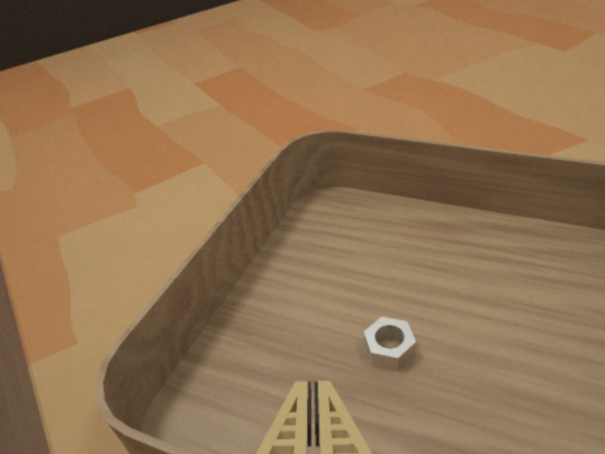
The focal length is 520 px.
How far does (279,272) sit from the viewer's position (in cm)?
26.7

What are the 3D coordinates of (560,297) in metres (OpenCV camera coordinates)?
(0.118, 0.032, 0.232)

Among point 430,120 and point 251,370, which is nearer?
point 251,370

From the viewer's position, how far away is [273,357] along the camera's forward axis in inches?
8.93

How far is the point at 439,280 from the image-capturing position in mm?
249

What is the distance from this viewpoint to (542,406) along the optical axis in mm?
193

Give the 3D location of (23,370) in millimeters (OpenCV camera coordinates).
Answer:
(-767, 395, 1444)

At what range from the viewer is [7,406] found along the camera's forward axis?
1.360m

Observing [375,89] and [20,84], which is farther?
[20,84]

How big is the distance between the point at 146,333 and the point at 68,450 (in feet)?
0.188

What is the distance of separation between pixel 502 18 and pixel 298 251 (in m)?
0.368

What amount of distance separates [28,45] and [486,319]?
539 mm

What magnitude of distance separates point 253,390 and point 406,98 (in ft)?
0.885

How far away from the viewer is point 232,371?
0.224 meters

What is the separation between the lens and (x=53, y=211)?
340 millimetres

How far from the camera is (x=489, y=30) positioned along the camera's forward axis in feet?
1.581
